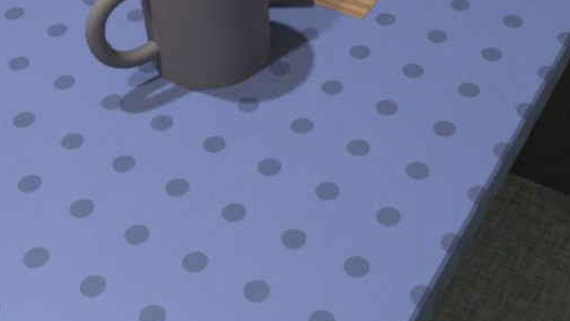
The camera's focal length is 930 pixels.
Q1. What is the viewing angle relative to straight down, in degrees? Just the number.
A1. 42

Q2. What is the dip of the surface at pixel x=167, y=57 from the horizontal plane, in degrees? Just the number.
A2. 90

